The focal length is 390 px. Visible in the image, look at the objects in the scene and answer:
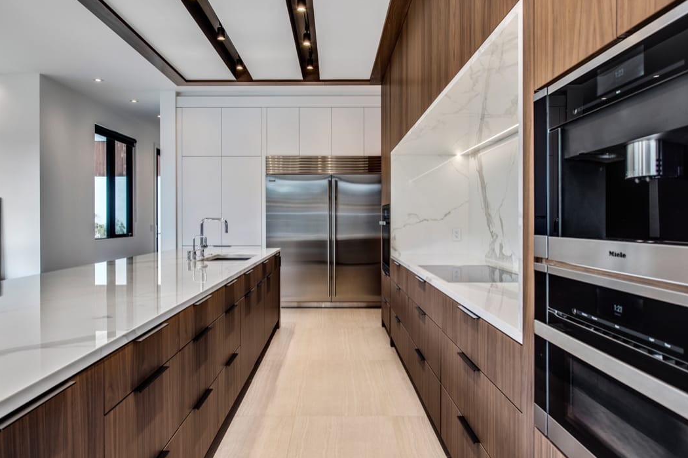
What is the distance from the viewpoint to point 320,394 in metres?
2.56

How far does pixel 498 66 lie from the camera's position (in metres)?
1.40

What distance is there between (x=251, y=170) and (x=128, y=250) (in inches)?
108

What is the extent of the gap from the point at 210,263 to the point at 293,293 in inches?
97.2

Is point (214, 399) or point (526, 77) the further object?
point (214, 399)

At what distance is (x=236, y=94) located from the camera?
16.4ft

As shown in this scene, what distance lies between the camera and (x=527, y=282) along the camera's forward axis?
3.46 feet

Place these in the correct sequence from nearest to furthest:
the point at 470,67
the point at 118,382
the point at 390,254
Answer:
1. the point at 118,382
2. the point at 470,67
3. the point at 390,254

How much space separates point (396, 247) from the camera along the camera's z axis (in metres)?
3.32

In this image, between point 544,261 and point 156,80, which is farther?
point 156,80

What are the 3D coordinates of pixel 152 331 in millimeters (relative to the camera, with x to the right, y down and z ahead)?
(-560, 299, 1130)

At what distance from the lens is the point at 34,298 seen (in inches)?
53.0

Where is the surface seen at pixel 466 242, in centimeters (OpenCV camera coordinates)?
(90, 9, 289)

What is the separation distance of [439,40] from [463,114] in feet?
1.33

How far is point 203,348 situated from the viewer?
1.63 metres

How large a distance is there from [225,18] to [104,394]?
10.7 ft

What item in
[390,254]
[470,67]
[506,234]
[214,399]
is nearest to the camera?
[470,67]

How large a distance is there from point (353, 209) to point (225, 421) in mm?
3199

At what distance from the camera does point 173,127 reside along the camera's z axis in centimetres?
496

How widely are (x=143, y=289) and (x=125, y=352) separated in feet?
2.11

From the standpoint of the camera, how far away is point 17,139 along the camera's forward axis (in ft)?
14.2

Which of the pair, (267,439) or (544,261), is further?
(267,439)

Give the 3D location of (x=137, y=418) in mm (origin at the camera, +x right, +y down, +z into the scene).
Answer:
(-569, 519, 1061)
